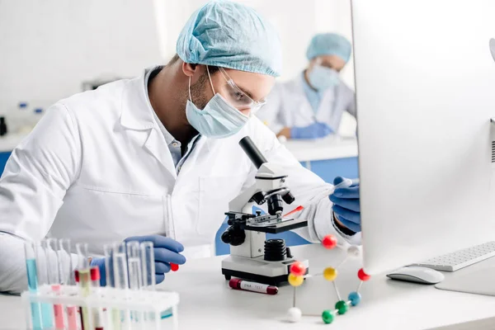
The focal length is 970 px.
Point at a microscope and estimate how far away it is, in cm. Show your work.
Location: (256, 225)
Opposite edges: (250, 138), (256, 281)
Span in the image = sqrt((256 - 250)^2 + (281 - 138)^2) = 143 px
Physical span: about 27.4 cm
Depth = focal length * physical span / span in the image = 970 * 27.4 / 143 = 185.9 cm
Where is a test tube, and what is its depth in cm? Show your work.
Location: (44, 282)
Opposite edges: (41, 241), (48, 327)
Span in the image = sqrt((48 - 41)^2 + (327 - 241)^2) = 86 px
Physical span: about 13.7 cm
Depth = focal length * physical span / span in the image = 970 * 13.7 / 86 = 154.5 cm
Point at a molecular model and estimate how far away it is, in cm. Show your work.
Location: (328, 276)
Opposite edges: (289, 321), (359, 252)
Span in the image = sqrt((359 - 289)^2 + (321 - 252)^2) = 98 px
Physical span: about 16.7 cm
Depth = focal length * physical span / span in the image = 970 * 16.7 / 98 = 165.3 cm
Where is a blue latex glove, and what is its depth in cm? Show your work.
Location: (161, 256)
Opposite edges: (91, 266), (183, 249)
Span in the image = sqrt((183 - 91)^2 + (266 - 249)^2) = 94 px
Physical span: about 17.0 cm
Depth = focal length * physical span / span in the image = 970 * 17.0 / 94 = 175.4 cm
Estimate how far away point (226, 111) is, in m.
2.13
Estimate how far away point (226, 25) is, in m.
2.08
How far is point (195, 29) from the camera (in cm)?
212.4
